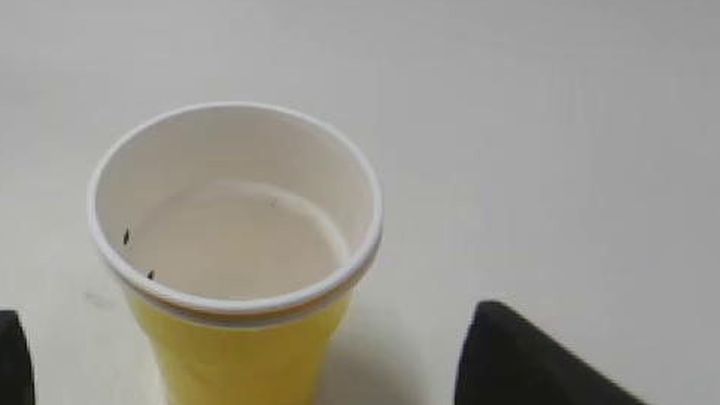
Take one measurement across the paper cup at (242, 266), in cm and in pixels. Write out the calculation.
Real size ≈ 6.1 cm
Opposite edges: (135, 315), (382, 203)
Size in pixels = sqrt((382 - 135)^2 + (315 - 203)^2) = 271 px
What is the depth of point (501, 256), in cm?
26.4
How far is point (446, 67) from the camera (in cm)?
34.4
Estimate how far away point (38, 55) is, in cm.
35.2
